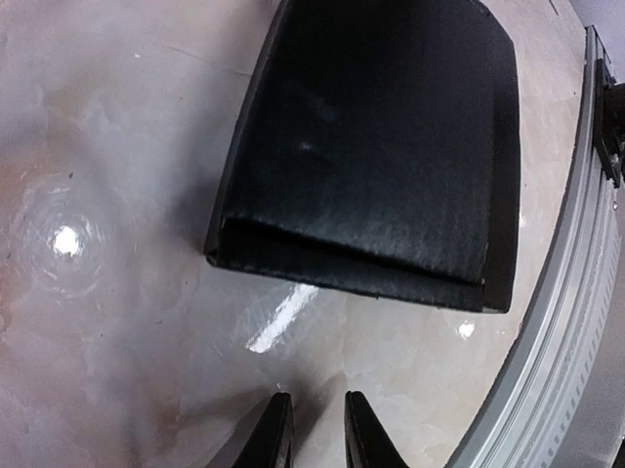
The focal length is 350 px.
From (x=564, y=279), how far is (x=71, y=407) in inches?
10.37

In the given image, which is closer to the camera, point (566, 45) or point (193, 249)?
point (193, 249)

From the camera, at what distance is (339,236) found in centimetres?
7.5

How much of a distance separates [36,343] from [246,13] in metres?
0.117

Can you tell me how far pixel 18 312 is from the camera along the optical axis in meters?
0.064

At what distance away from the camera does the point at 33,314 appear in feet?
0.219

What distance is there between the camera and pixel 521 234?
0.162 m

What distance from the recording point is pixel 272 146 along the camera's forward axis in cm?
7.0

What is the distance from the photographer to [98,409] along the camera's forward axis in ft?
0.237

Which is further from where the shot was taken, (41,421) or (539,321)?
(539,321)

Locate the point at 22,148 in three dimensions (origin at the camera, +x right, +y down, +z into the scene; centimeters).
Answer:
(-7.7, -2.3, 6.6)

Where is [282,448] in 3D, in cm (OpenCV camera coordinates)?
(-0.7, 5.1, 7.1)

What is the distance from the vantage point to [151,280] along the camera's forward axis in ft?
0.270

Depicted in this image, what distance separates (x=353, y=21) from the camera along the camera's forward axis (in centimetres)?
8.2

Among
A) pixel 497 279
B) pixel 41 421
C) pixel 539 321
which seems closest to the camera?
pixel 41 421

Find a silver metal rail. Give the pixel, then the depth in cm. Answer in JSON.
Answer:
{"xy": [557, 322], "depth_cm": 18.1}

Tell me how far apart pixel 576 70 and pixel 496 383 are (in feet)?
1.029

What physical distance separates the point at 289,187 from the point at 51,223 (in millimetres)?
62
